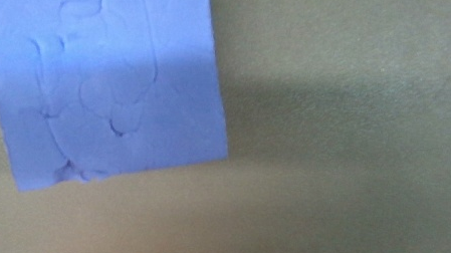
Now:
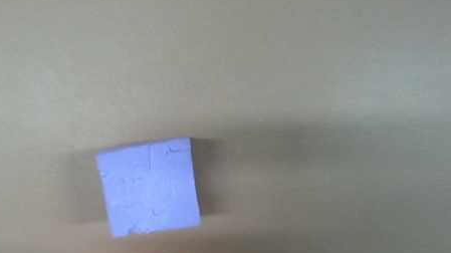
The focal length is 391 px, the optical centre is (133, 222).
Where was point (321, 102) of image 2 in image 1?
out of view
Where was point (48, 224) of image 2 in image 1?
out of view
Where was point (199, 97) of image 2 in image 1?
out of view
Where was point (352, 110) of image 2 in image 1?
out of view
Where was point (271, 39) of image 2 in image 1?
out of view
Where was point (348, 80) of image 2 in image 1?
out of view
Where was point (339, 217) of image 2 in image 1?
out of view
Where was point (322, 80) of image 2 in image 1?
out of view
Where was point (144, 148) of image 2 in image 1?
out of view
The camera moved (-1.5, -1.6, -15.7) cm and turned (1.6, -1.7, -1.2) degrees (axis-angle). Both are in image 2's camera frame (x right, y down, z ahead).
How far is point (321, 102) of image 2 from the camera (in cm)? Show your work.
In image 1: out of view, so can't triangulate
Depth ≈ 29.1 cm
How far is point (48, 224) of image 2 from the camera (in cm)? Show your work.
In image 1: out of view, so can't triangulate
Depth ≈ 33.4 cm
